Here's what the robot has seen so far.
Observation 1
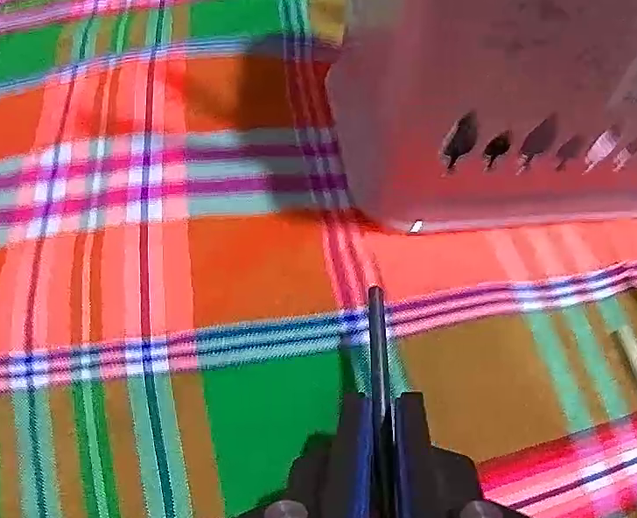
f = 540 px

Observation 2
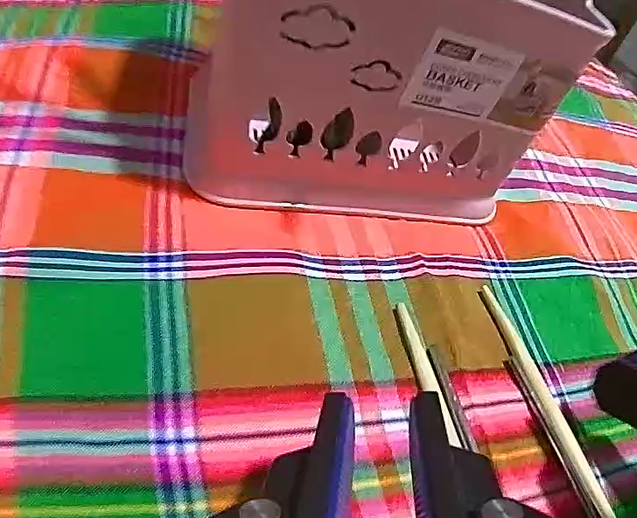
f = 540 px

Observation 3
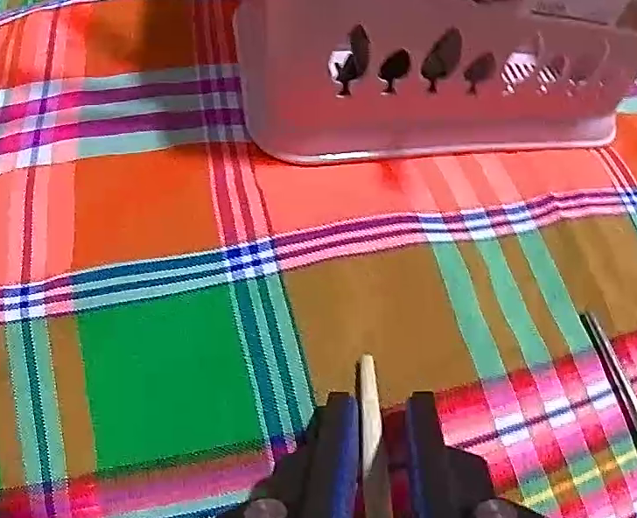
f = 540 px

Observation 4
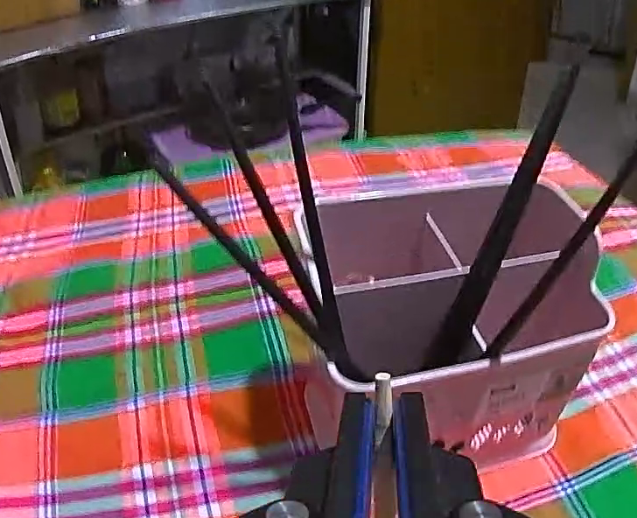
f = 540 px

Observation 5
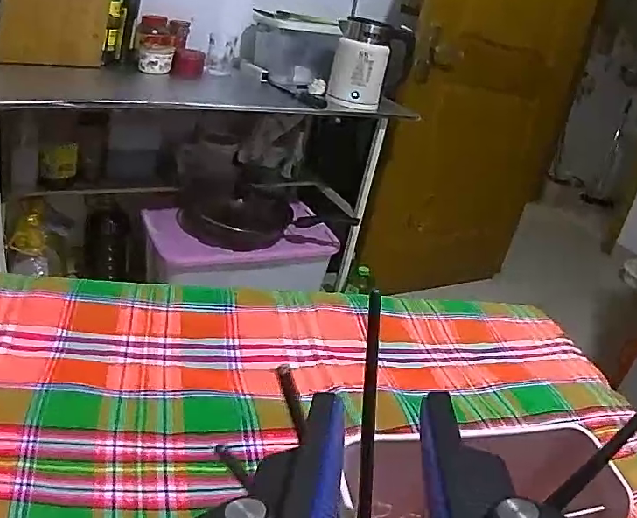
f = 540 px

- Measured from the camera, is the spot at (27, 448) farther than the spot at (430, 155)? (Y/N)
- N
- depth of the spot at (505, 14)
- 157.5 cm
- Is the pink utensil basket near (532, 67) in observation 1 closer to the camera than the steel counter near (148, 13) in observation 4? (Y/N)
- Y
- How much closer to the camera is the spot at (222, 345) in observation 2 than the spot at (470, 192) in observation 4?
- 11.4 cm
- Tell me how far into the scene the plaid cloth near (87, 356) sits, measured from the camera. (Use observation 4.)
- 35.9 cm
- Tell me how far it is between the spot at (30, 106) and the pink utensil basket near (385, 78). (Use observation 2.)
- 15.7 cm
